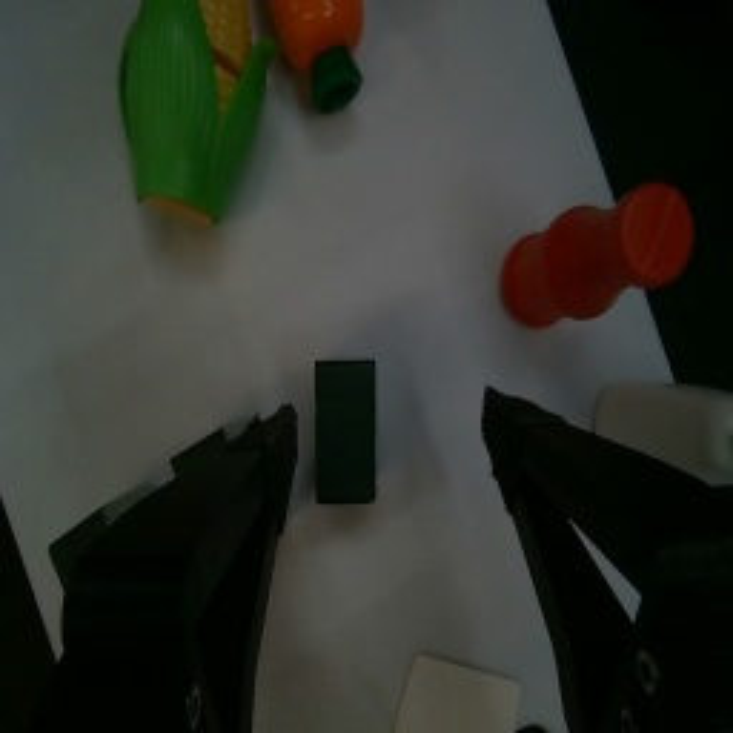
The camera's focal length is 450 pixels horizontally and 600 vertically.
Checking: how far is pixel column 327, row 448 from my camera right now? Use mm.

~153 mm.

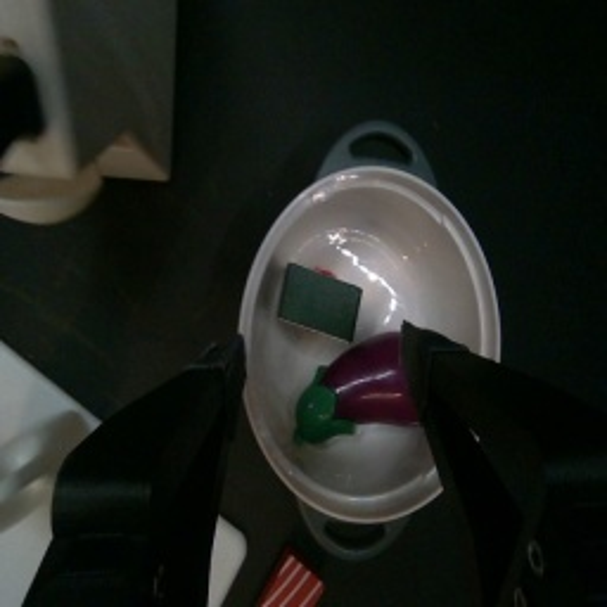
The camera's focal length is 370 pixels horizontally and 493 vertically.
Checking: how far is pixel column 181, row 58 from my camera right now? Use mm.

~292 mm.

